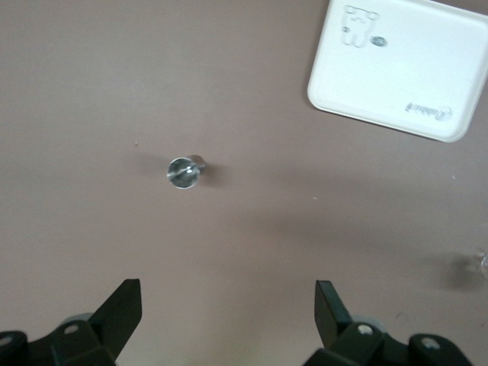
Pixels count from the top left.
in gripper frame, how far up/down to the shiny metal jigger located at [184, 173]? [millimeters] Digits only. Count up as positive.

56

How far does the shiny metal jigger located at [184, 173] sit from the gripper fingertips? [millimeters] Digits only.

318

